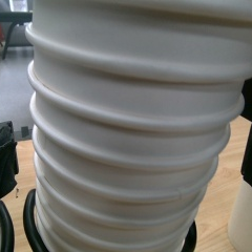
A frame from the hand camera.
1. Please tell me the depth of the surface at 14,70 as seen from the camera. Answer in a sentence.
The camera is separated from the surface at 14,70 by 267.2 centimetres.
2. the ribbed rims seen at 130,158 vs the surface at 11,29, which is further away
Answer in a sentence.
Of the ribbed rims seen at 130,158 and the surface at 11,29, the one with the larger depth is the surface at 11,29.
3. Estimate depth: the surface at 55,13. Answer in a sentence.
The distance from the camera to the surface at 55,13 is 6.2 centimetres.
4. How far does the camera sit from the surface at 72,197? Answer in a sentence.
From the viewpoint of this photo, the surface at 72,197 is 8.5 centimetres away.
5. I'd like to know which is nearer the camera: the surface at 127,170 or the surface at 138,25. Answer in a sentence.
Looking at the surface at 127,170 and the surface at 138,25, what sits nearer the lens is the surface at 138,25.
